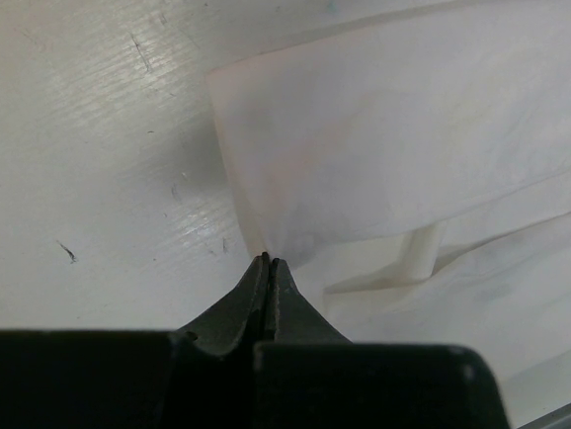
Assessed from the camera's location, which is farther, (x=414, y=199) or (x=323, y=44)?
(x=414, y=199)

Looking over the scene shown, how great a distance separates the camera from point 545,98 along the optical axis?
0.641 ft

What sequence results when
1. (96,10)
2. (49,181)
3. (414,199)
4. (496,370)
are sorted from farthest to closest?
(496,370), (414,199), (49,181), (96,10)

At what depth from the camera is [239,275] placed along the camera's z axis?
21.8 cm

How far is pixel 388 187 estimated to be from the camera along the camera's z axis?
204mm

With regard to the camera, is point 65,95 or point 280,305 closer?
point 280,305

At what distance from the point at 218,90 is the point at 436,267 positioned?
16.3 centimetres

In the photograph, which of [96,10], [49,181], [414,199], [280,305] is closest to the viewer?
[280,305]

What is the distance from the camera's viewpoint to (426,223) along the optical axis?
215 millimetres

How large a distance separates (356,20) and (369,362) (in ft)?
0.59

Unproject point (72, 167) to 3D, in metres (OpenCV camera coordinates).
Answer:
(-0.100, -0.022, 0.182)

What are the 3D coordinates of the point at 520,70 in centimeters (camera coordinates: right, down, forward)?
(11.6, -7.1, 19.0)

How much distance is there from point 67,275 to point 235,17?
6.03 inches

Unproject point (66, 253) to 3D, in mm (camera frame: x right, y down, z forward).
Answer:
(-112, 20, 197)

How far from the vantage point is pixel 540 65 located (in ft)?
0.62

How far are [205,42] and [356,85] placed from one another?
0.236ft

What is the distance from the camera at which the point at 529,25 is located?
0.604ft

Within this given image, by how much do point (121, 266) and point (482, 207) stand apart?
20.4 centimetres

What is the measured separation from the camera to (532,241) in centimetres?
23.9

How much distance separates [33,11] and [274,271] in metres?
0.14

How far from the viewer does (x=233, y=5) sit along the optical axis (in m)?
0.17

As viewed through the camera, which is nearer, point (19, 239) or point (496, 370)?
point (19, 239)

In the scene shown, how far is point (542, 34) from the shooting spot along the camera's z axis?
7.32 inches
